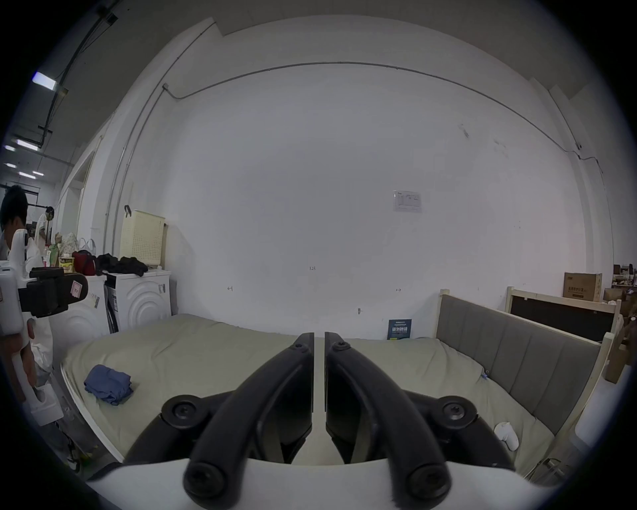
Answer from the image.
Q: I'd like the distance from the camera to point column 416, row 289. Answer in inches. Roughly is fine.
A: 48 inches.
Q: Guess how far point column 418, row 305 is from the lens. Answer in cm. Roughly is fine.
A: 122 centimeters.
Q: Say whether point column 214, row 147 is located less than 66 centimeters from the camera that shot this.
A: No.
